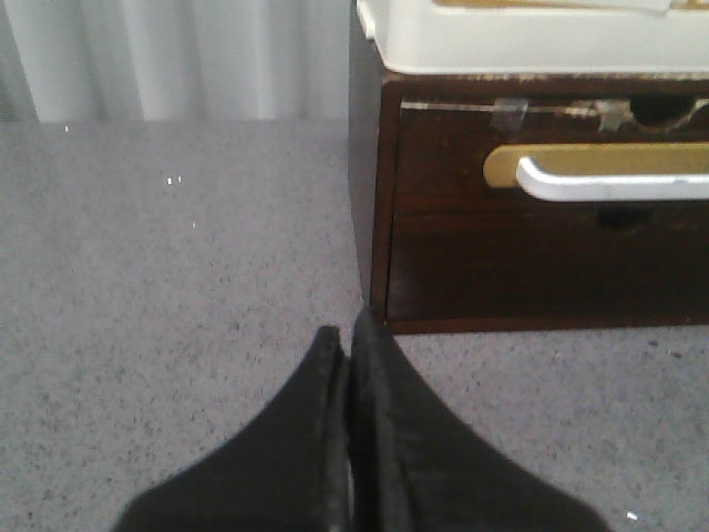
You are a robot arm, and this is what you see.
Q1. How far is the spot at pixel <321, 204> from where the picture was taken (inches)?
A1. about 23.1 inches

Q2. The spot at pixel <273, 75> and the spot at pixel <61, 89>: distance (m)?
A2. about 0.282 metres

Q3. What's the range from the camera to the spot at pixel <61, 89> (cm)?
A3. about 73.1 centimetres

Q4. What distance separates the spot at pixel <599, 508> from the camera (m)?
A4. about 0.317 metres

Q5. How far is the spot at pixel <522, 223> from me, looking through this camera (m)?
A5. about 0.366 metres

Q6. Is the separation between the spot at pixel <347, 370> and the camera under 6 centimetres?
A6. no

